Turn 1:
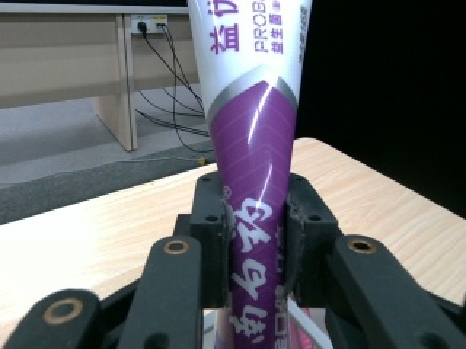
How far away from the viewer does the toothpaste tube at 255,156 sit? I'd say 0.08 m.
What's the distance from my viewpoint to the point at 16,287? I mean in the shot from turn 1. Estimated at 0.26 m.
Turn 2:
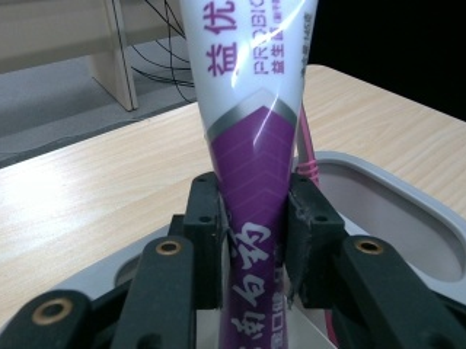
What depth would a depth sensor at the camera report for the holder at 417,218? Looks like 0.12 m.
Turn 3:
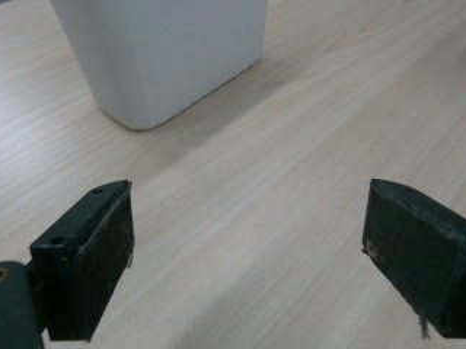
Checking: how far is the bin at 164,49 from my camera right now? About 0.18 m from the camera.
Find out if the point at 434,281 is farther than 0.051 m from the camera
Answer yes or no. yes
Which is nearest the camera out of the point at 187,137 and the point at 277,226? the point at 277,226
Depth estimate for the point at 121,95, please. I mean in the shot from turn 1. Somewhere near 1.53 m.
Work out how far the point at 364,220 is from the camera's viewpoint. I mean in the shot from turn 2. That's 0.14 m.
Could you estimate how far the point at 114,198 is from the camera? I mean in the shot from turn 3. Close to 0.09 m.
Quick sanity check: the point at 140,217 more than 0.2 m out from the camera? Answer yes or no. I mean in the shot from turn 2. yes
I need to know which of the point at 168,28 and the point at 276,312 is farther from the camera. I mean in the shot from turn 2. The more distant is the point at 168,28.
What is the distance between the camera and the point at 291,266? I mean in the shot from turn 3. It's roughly 0.16 m from the lens.
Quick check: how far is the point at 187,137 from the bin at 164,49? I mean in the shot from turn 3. ~0.06 m
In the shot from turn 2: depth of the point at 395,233 Maybe 0.13 m.
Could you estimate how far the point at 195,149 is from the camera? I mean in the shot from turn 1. 1.82 m.
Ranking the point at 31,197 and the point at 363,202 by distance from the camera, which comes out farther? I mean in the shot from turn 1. The farther one is the point at 31,197.
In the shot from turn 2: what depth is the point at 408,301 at Maybe 0.05 m.
